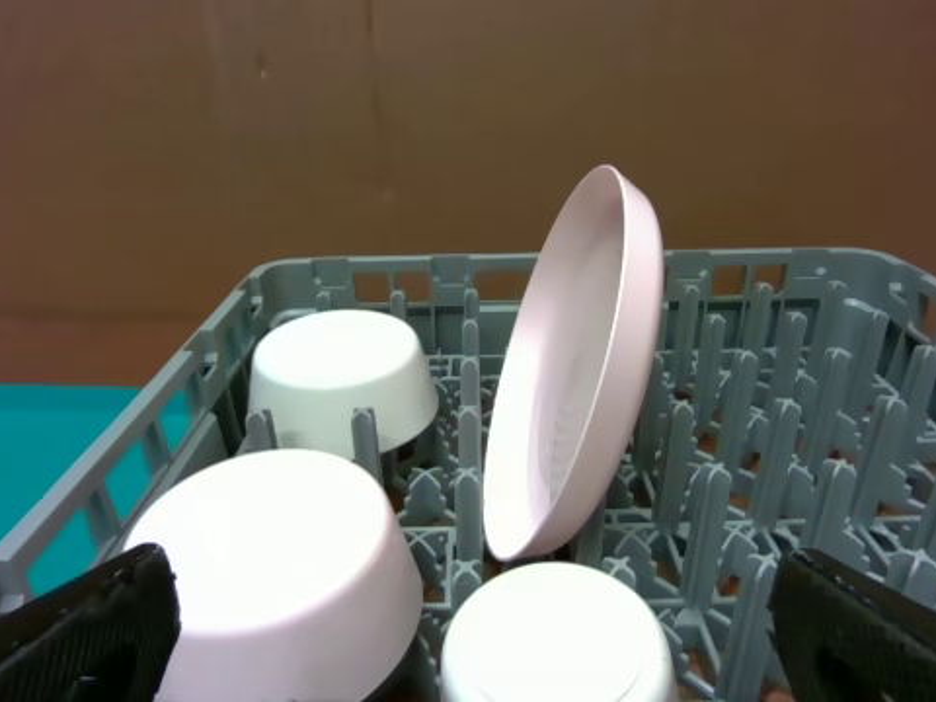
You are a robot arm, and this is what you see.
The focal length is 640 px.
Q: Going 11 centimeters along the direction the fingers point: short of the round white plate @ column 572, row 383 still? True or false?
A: true
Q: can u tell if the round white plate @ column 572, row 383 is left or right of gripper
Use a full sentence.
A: From the hand's current position, the round white plate @ column 572, row 383 is to the right.
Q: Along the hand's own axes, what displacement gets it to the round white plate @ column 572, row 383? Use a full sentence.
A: Shift 5.1 centimeters to the right, 8.7 centimeters down and 23.0 centimeters forward.
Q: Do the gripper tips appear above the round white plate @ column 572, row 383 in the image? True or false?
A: False.
